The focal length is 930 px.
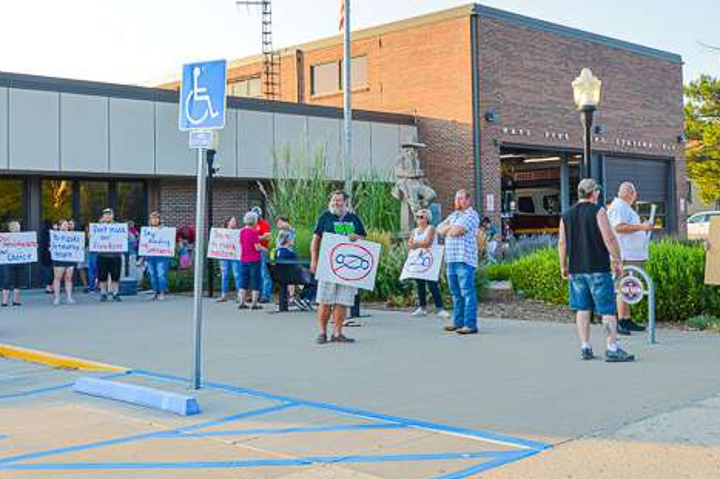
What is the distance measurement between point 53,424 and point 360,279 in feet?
15.6

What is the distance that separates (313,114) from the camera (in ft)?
91.3

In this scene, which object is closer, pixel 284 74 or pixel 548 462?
pixel 548 462

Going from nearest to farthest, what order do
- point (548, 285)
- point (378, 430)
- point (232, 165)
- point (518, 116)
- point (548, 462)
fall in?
point (548, 462) < point (378, 430) < point (548, 285) < point (232, 165) < point (518, 116)

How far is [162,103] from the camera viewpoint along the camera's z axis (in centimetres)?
2408

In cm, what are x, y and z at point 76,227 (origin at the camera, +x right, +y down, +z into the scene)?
(-692, -31, 2289)

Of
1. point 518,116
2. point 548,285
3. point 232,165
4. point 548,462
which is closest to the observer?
point 548,462

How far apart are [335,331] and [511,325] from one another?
9.56 feet

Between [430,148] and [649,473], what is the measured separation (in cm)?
2538

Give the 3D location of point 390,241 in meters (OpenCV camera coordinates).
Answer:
(0.63, 0.03, 18.91)

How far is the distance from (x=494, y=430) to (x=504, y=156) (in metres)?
27.9

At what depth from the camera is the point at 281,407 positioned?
7.80 meters

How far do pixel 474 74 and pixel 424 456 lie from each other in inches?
953

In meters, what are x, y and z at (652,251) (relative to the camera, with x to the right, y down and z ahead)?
(4.51, 0.19, 14.22)

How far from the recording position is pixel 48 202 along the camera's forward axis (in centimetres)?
2382

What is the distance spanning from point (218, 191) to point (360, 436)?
20474mm

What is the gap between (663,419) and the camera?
6.86m

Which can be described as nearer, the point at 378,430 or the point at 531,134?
the point at 378,430

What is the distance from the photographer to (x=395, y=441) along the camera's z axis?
6515mm

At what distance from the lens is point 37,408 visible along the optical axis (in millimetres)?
8088

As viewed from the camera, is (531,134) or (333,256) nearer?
(333,256)

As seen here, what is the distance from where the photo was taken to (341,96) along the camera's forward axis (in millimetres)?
33271

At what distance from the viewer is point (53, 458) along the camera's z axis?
6307 millimetres
